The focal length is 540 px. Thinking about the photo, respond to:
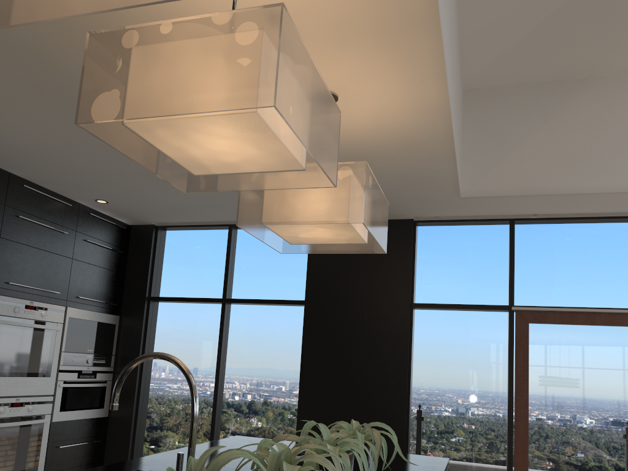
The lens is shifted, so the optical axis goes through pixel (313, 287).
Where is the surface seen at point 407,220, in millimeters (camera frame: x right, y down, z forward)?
(768, -549, 4444)

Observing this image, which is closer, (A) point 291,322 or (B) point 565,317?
(B) point 565,317

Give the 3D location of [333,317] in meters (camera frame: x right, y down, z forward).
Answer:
(0.16, 0.25, 4.49)

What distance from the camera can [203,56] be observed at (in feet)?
4.22

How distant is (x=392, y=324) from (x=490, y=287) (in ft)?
2.71

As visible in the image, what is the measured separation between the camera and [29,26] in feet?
7.03

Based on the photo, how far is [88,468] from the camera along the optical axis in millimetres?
4714

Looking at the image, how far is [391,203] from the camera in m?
4.08

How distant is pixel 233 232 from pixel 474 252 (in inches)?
84.4

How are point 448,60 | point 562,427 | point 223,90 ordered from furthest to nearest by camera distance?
point 562,427, point 448,60, point 223,90

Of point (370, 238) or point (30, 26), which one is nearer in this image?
point (30, 26)

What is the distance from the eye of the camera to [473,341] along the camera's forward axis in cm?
423

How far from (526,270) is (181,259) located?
3.06 meters

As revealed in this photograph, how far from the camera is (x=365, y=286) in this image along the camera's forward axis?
4.46 metres

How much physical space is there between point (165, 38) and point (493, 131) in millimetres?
3037

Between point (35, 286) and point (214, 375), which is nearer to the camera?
point (35, 286)

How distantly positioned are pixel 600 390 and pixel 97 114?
378 centimetres

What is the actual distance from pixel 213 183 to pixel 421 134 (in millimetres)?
1449

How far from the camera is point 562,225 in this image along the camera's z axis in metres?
4.18

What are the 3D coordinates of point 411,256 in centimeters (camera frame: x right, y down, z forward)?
(79, -25, 438)

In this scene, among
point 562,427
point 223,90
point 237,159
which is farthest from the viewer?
point 562,427

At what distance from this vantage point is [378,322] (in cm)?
438

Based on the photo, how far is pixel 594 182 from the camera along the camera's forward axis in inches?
141
